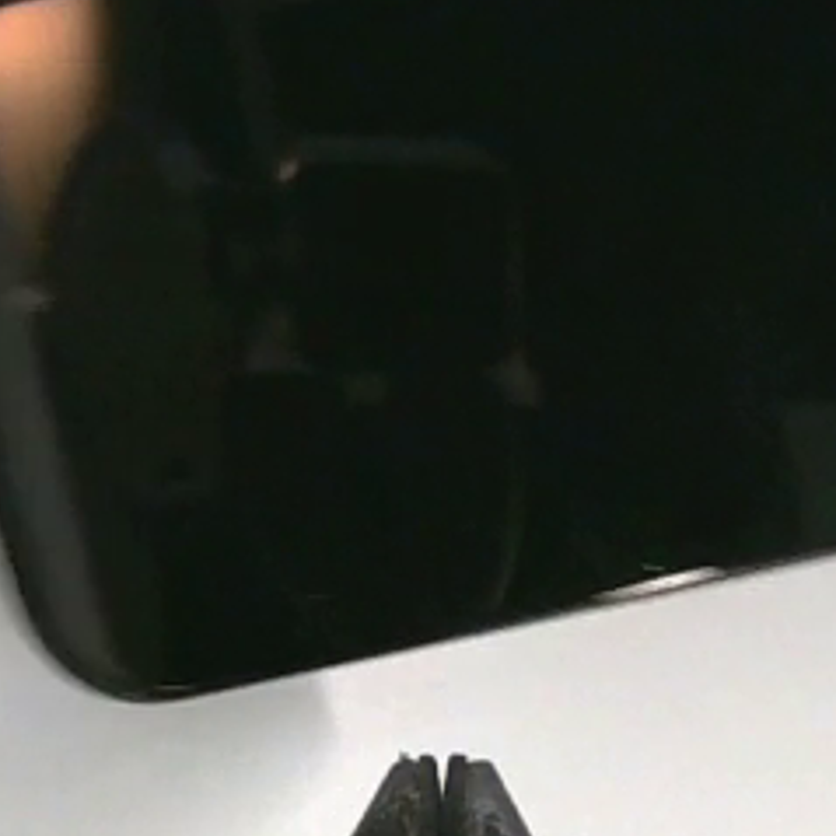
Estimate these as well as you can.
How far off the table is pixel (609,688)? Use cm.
0.0 centimetres
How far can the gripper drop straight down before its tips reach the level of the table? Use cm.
2.3 centimetres
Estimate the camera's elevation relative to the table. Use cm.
15.3 centimetres
